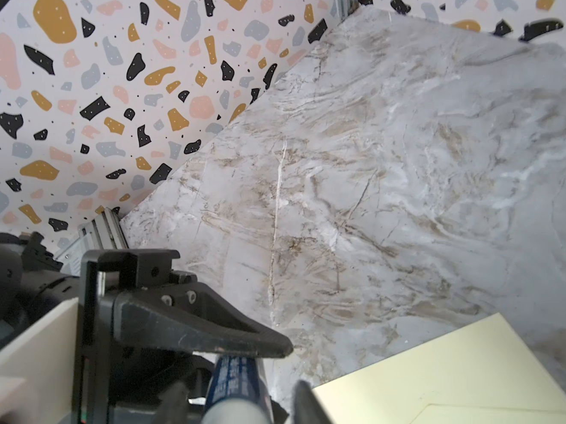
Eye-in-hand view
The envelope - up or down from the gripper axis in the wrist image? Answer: down
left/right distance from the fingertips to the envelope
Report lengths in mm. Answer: 220 millimetres right
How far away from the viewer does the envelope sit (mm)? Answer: 287 millimetres
